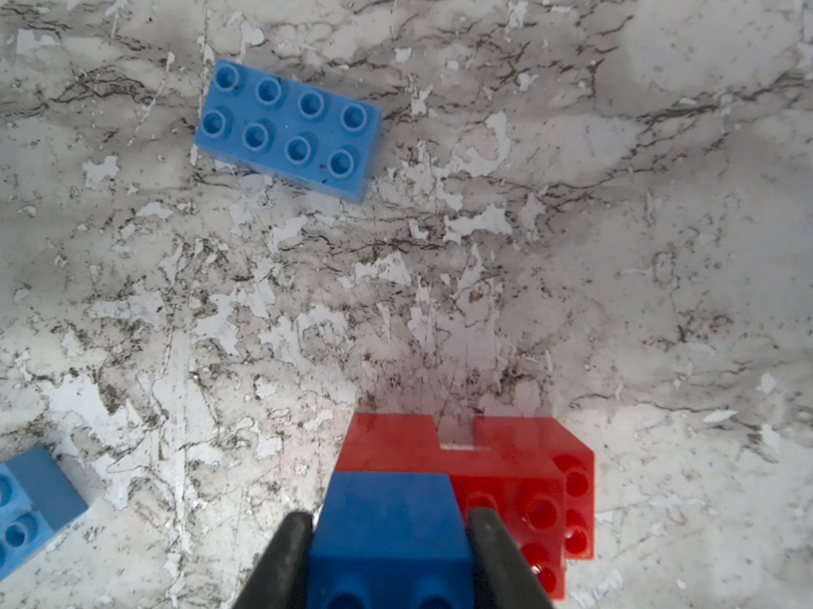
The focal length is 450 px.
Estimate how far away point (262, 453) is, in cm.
18.2
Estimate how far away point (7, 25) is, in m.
0.189
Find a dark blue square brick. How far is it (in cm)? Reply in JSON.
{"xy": [390, 553], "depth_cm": 7.4}
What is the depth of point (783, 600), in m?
0.173
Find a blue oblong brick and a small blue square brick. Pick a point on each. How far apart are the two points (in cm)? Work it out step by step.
Blue oblong brick: pixel (289, 129), depth ≈ 16.5 cm
Small blue square brick: pixel (13, 515), depth ≈ 16.7 cm
Difference in the image plane ≈ 16.9 cm
Depth difference = 16.7 - 16.5 = 0.2 cm
Straight-line distance = √(difference in the image plane² + depth difference²) = √(16.9² + 0.2²) = 16.9 cm
